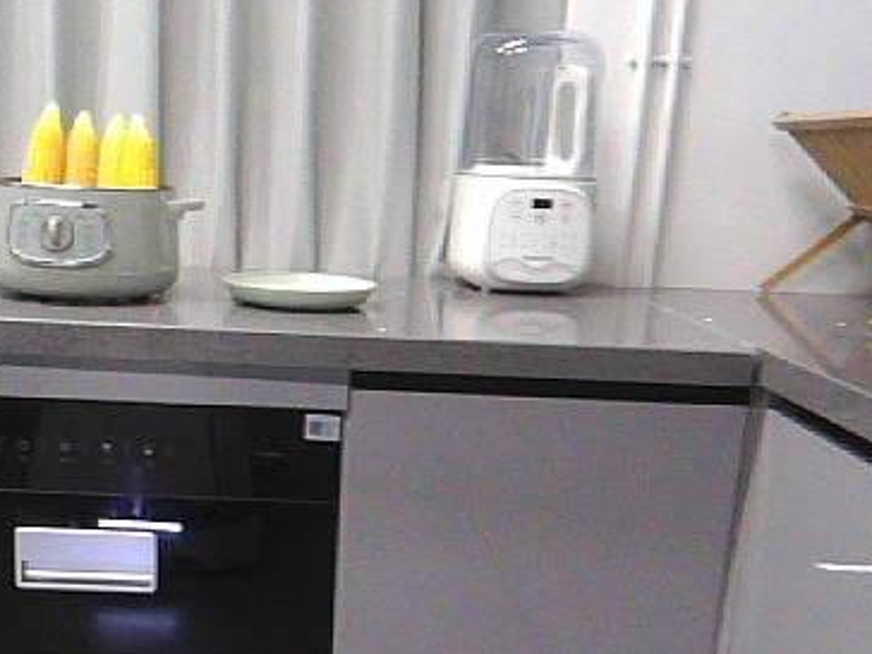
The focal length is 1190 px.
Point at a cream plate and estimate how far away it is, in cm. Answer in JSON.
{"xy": [271, 291], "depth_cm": 144.6}
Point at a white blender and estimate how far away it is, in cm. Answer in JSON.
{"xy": [523, 195], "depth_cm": 169.3}
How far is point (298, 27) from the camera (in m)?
1.768
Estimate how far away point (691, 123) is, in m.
1.802
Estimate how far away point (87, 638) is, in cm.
142.3
